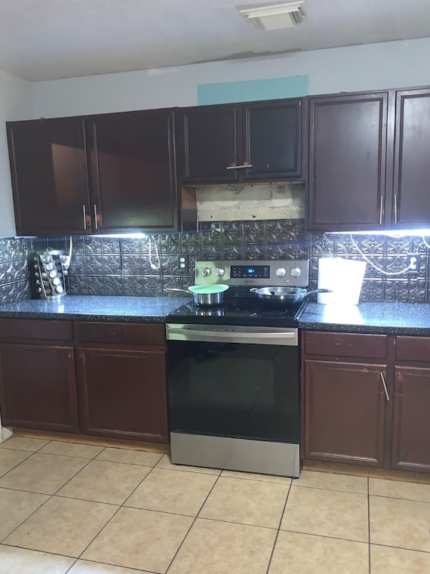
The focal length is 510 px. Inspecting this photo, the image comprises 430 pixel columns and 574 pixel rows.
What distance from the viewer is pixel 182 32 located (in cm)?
278

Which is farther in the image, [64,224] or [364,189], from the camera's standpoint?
[64,224]

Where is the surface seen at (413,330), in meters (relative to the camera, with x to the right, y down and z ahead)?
(0.99, 0.22, 2.53)

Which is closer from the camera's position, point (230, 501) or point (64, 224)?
point (230, 501)

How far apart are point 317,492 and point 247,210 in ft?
5.78

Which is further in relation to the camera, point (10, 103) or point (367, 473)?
point (10, 103)

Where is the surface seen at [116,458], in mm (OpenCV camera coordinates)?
(-601, 1049, 3068)

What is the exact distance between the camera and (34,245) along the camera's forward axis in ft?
12.2

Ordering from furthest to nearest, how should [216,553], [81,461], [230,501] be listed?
1. [81,461]
2. [230,501]
3. [216,553]

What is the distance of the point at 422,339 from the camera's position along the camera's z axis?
2528 mm

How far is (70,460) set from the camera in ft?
10.1

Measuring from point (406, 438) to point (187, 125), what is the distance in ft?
7.08

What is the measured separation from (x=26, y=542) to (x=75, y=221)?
1920 mm

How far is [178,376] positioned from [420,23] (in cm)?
232

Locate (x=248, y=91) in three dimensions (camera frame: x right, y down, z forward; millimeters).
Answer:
(214, -1248, 3251)

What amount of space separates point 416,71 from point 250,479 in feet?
8.27

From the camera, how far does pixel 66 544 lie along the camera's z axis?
2.26m

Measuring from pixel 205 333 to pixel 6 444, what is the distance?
1617mm

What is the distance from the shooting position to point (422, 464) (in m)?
2.62

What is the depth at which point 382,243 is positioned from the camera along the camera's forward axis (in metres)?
3.11

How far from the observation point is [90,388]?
10.3ft

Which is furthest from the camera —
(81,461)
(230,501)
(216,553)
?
(81,461)

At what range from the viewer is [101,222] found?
130 inches
